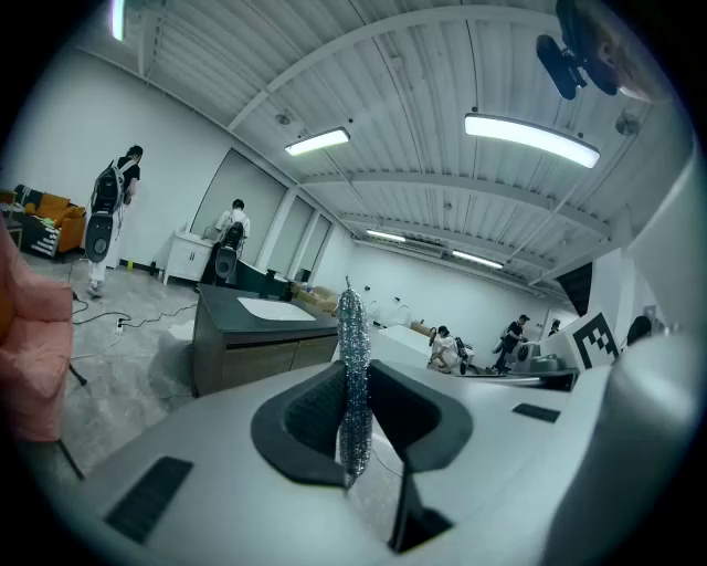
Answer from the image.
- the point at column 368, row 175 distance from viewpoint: 247 centimetres
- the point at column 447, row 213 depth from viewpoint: 272 centimetres
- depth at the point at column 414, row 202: 287 centimetres
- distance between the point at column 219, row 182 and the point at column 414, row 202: 362 centimetres
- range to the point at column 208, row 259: 213 centimetres
